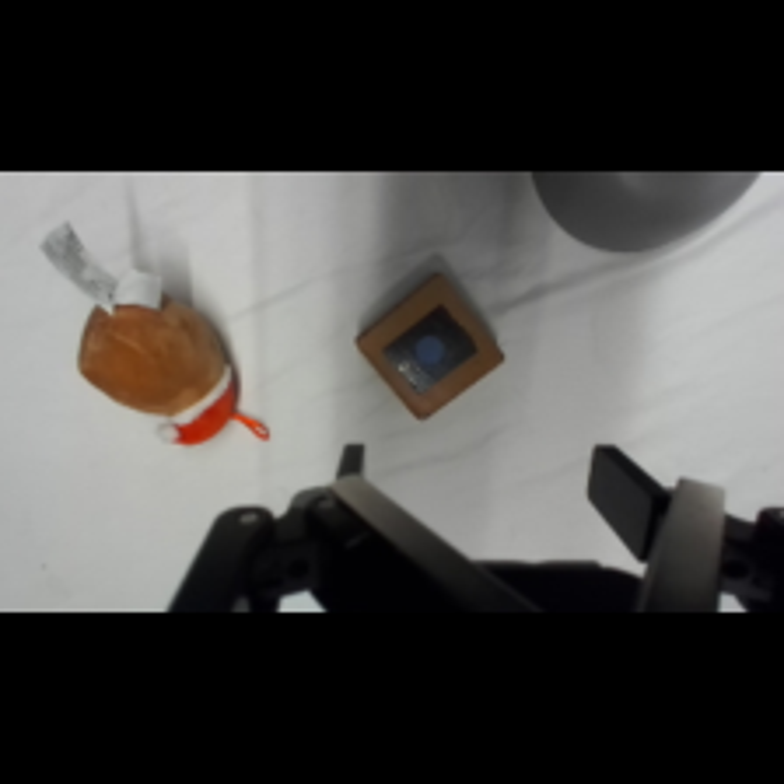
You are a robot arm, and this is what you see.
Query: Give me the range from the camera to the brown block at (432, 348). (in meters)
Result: The depth is 0.34 meters.
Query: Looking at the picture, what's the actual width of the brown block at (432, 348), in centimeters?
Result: 8 centimeters, roughly.
